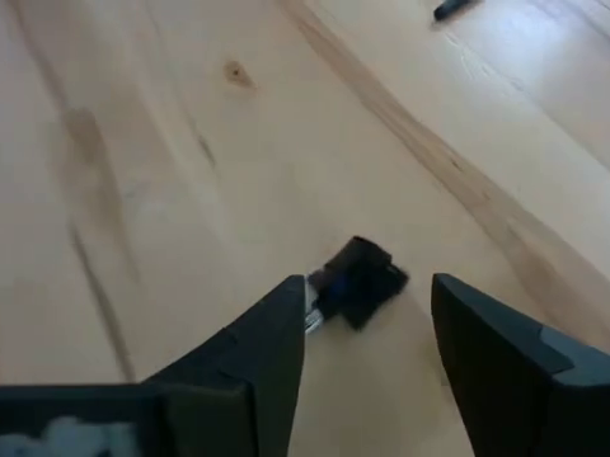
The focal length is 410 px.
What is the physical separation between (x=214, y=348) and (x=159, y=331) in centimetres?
7.2

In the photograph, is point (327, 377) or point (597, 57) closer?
point (327, 377)

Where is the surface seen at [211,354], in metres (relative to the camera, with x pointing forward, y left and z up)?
(0.067, 0.015, -0.020)

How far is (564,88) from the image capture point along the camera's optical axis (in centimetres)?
15.8

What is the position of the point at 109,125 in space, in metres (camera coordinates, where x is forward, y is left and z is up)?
(0.174, 0.079, 0.042)

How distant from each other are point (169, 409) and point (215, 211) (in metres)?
0.118

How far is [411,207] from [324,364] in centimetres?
6.0

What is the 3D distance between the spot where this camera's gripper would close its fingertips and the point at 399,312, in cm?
2.2

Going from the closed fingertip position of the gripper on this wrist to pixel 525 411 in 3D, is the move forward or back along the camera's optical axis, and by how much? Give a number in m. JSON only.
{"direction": "back", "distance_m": 0.045}

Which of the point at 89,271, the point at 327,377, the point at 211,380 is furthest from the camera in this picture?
the point at 89,271

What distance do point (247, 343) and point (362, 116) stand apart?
0.117 m

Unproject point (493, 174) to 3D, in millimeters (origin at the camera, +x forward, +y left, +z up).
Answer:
(144, -68, 20)

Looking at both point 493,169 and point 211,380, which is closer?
point 211,380

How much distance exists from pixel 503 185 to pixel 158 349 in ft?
0.417

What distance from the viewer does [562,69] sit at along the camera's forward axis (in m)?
0.163

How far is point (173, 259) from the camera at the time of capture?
14.3cm

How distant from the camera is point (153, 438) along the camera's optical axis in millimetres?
36

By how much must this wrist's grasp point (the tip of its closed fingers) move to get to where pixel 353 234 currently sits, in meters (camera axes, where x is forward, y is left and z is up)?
(0.032, 0.002, 0.016)

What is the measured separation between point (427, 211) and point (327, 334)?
5.4 cm

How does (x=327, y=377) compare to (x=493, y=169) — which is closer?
(x=327, y=377)

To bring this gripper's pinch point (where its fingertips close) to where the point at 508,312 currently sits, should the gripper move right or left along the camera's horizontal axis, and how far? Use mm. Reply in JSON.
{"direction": "right", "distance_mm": 21}

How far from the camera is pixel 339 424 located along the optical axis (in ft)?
0.376

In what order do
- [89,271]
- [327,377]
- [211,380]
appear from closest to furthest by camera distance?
[211,380] → [327,377] → [89,271]

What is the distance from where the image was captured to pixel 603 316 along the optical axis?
0.118m

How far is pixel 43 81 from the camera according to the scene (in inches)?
7.46

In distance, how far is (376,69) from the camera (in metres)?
0.173

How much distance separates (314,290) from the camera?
0.132 meters
